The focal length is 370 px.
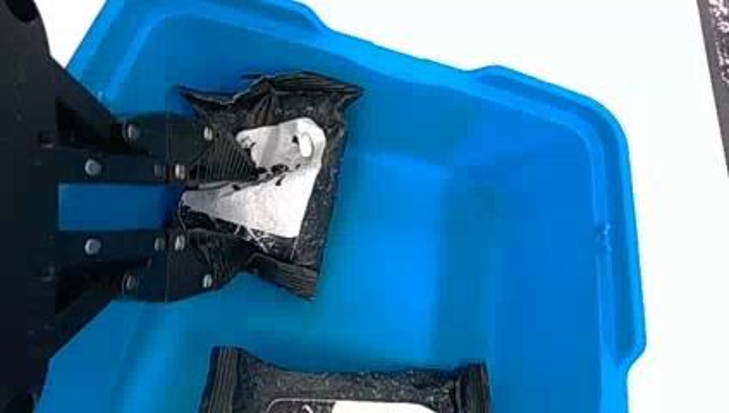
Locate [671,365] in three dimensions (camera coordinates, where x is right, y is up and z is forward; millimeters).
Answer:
(186, -100, 229)

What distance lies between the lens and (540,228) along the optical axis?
198 mm

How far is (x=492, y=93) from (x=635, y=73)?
0.21m

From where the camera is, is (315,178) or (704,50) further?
(704,50)

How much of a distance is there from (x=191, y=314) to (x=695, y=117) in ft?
1.27

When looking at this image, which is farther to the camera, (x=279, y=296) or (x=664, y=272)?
(x=664, y=272)

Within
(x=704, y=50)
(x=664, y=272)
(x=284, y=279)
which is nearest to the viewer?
(x=284, y=279)

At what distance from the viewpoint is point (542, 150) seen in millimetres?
196

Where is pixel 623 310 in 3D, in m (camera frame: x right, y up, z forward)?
(0.105, -0.044, 0.154)

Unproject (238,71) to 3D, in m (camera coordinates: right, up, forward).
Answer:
(-0.064, 0.065, 0.180)

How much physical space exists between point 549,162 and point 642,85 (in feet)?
0.58

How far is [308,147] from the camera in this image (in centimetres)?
17.3

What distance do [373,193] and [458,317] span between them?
8.4 centimetres

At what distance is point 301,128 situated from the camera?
175 mm

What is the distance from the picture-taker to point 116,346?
160 mm

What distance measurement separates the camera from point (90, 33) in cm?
13.7

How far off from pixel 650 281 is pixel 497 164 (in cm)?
13.7

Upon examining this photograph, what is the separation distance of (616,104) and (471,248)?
179mm

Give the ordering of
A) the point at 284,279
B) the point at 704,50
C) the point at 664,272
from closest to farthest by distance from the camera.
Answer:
the point at 284,279 < the point at 664,272 < the point at 704,50

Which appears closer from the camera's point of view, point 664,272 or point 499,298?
point 499,298

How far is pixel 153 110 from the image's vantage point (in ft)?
0.53

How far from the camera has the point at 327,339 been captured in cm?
18.9

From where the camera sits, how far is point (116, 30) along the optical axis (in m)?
0.14
